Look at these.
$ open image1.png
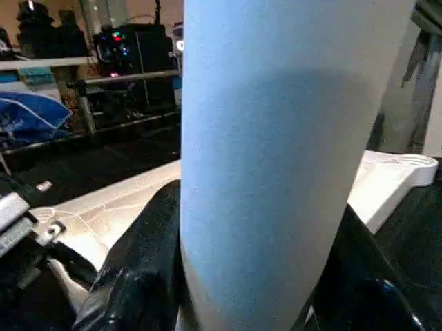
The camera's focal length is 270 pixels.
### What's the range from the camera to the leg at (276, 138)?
0.052 meters

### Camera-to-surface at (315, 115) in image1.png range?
0.051 meters

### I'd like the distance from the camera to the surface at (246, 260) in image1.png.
0.062 meters

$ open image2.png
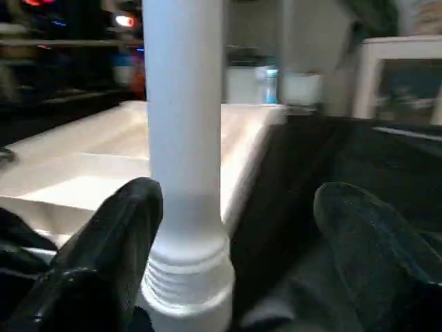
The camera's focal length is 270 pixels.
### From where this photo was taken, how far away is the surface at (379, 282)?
0.069 meters

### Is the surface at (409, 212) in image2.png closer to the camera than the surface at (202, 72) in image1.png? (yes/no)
no

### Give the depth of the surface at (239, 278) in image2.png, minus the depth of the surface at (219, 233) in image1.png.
0.130 meters

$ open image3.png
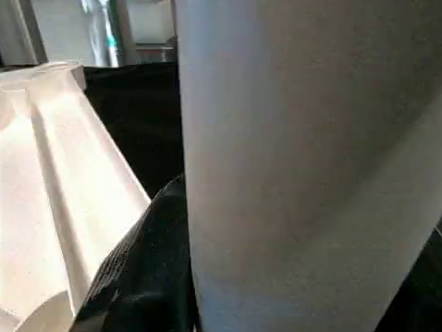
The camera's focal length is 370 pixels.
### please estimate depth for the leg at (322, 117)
0.047 meters

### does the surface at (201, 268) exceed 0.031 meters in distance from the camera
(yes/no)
yes

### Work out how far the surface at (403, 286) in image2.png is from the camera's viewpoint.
0.061 meters

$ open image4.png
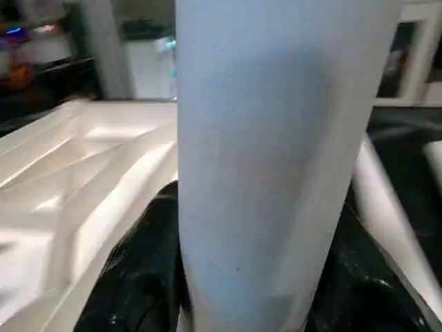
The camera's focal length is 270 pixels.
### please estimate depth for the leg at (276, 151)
0.050 meters

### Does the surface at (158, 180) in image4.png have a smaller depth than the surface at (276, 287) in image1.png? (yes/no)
no

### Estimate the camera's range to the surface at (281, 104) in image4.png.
0.047 meters

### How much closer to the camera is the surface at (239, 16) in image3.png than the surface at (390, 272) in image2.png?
0.020 meters

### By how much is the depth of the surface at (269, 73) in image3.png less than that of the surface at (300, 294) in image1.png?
0.023 meters

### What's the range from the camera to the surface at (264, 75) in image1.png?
0.049 meters

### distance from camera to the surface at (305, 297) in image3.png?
0.063 meters

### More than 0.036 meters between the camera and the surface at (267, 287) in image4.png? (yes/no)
yes

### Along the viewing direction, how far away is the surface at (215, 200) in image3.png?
0.061 meters

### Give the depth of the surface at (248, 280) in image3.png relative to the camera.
0.064 meters

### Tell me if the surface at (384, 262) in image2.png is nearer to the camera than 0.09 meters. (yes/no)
yes

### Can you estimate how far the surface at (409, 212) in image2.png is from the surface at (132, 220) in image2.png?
0.289 meters

